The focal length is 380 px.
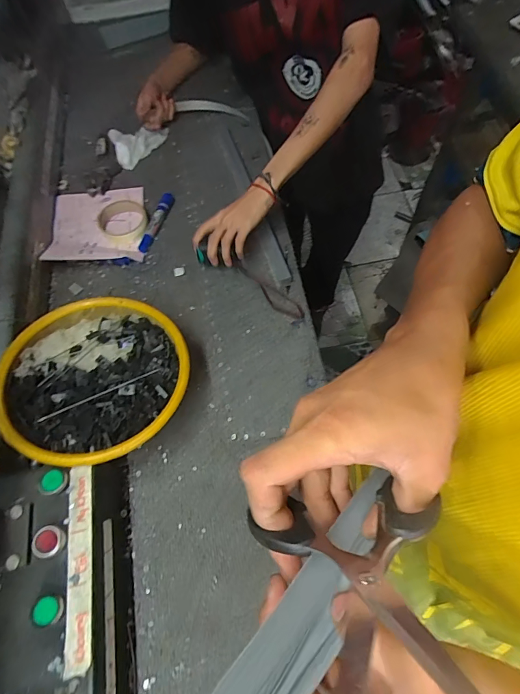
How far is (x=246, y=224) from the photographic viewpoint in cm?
59.9

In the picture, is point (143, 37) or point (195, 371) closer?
point (195, 371)

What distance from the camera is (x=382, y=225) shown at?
204.5cm

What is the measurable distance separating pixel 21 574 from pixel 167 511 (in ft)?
0.525

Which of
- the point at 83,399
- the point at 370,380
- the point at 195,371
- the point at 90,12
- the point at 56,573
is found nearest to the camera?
the point at 370,380

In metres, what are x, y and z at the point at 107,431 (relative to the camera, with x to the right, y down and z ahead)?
(-0.178, 0.099, 0.443)

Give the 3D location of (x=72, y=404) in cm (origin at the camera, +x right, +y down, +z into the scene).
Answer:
(-22.3, 7.0, 45.5)

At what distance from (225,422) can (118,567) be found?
213mm

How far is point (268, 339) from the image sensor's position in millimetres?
589

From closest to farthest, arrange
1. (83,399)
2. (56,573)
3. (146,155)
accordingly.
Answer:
(56,573) < (83,399) < (146,155)

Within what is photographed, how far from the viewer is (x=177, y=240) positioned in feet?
2.246

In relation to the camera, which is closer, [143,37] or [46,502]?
[46,502]

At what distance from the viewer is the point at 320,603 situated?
0.194m

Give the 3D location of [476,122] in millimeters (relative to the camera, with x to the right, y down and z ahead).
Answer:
(541, -560, 970)

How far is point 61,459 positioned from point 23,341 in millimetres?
177

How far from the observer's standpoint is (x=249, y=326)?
1.972ft

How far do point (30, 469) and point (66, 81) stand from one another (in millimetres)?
888

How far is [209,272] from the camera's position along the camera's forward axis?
649 mm

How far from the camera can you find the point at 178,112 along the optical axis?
0.799 meters

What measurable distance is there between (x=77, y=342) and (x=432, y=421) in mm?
469

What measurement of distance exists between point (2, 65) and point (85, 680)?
0.844 metres

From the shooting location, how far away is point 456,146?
1031 mm

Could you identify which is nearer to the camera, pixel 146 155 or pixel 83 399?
pixel 83 399
